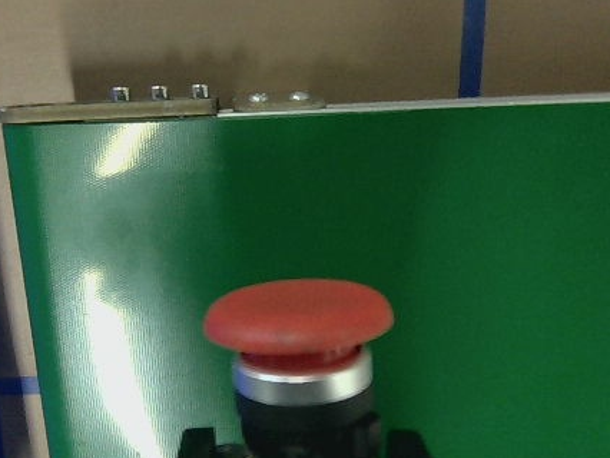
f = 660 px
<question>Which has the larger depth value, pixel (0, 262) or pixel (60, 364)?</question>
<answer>pixel (0, 262)</answer>
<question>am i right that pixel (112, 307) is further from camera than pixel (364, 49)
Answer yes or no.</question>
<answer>no</answer>
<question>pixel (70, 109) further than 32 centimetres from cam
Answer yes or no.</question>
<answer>no</answer>
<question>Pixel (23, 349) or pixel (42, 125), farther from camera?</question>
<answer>pixel (23, 349)</answer>
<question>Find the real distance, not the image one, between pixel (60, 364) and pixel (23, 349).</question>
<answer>8.4 centimetres</answer>
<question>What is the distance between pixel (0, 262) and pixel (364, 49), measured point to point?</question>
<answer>19.9 centimetres</answer>
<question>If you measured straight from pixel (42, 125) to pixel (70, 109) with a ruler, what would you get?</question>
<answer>1.2 centimetres</answer>
